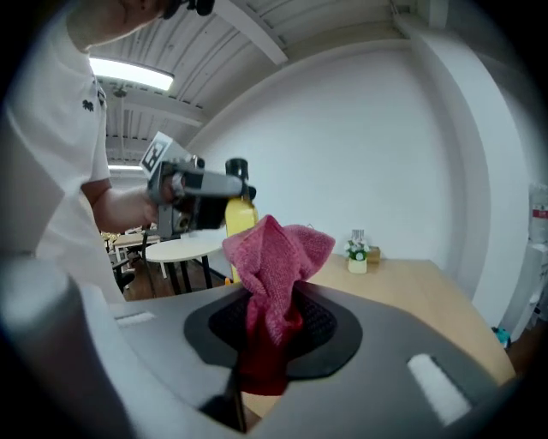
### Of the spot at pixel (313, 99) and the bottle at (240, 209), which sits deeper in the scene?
the spot at pixel (313, 99)

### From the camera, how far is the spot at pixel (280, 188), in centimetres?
roughly 117.9 cm

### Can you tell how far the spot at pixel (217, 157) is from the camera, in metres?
roughly 1.755 m

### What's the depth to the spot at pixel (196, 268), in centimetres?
roughly 230.9 cm

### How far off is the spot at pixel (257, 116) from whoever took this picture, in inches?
roughly 49.8 in

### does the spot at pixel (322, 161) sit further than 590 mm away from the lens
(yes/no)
yes

